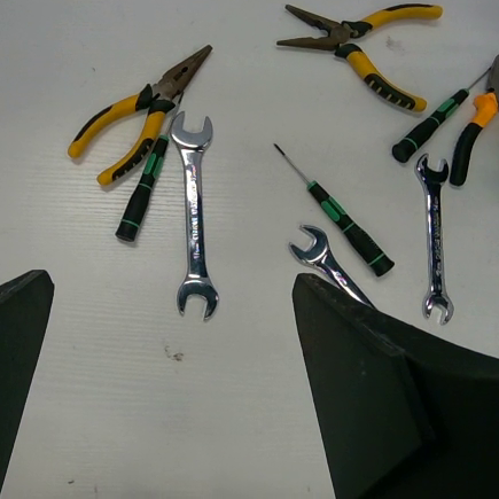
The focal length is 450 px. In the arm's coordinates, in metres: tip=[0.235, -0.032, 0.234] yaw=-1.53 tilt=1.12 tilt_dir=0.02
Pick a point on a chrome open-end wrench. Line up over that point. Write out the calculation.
Chrome open-end wrench: pixel (193, 217)
Where the gripper would land: (170, 314)
Gap right in the picture ≈ 0.018 m
Gap up in the picture ≈ 0.082 m
Picture right, in the arm's axes = (cos(yaw), sin(yaw)) = (cos(-1.53), sin(-1.53)) = (0.041, -0.999)
Picture up, in the arm's axes = (-sin(yaw), cos(yaw)) = (0.999, 0.041)
Move = gap right · picture right + gap up · picture up = 0.018 · (0.041, -0.999) + 0.082 · (0.999, 0.041) = (0.083, -0.015) m
New position = tip + move = (0.235, -0.032) + (0.083, -0.015) = (0.318, -0.047) m
Length of the move = √(0.083² + (-0.015)²) = 0.084 m
Lined up before the move (within 0.02 m)? 0.084 ≥ 0.02, so no
